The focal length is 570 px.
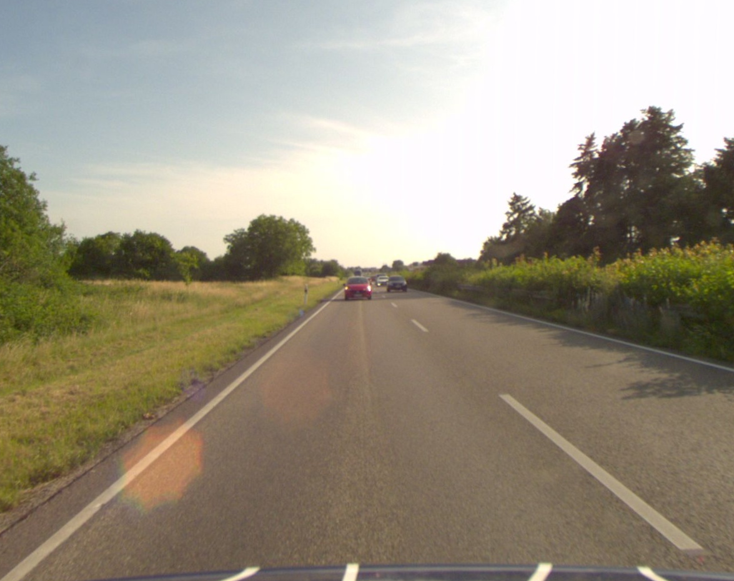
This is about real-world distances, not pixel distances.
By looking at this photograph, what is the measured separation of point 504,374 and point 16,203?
27.9 meters

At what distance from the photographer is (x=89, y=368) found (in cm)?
1202

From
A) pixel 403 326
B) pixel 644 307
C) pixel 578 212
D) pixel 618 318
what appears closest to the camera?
pixel 644 307

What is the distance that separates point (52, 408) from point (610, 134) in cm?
6793

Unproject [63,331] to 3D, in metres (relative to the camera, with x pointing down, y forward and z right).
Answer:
(1.12, 15.19, -8.23)

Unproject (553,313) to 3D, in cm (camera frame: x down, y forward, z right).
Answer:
(74, 1858, 600)

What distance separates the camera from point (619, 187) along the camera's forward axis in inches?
2231

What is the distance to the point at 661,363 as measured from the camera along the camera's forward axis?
9782 mm

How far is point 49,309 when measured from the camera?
52.6 feet

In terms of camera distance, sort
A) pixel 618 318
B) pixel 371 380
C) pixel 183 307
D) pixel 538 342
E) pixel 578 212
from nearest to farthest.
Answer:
1. pixel 371 380
2. pixel 538 342
3. pixel 618 318
4. pixel 183 307
5. pixel 578 212

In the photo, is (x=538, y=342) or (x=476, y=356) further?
(x=538, y=342)

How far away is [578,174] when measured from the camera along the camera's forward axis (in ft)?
212

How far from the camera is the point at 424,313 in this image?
23.1 m

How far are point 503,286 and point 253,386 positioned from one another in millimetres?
18942

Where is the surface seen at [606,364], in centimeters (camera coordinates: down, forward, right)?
(126, 988, 409)

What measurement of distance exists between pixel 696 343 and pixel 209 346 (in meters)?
10.5

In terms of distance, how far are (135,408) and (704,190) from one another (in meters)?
46.5

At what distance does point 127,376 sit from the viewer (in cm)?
981

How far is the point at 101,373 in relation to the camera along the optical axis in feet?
36.4

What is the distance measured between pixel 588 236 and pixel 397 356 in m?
56.9

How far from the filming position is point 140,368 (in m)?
10.7

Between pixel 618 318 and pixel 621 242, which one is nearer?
pixel 618 318

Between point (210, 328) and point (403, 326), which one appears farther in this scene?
point (210, 328)
